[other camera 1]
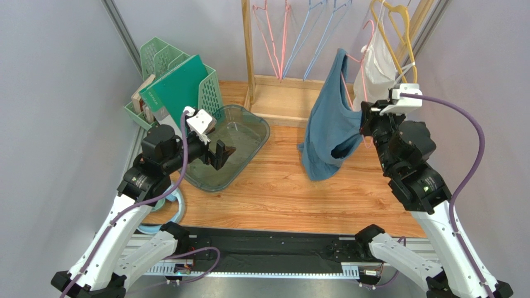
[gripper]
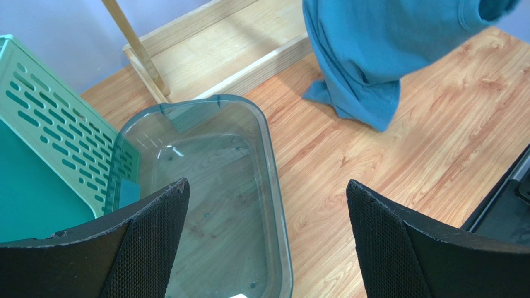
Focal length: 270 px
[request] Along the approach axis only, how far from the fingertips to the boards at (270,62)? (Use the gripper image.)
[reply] 407 millimeters
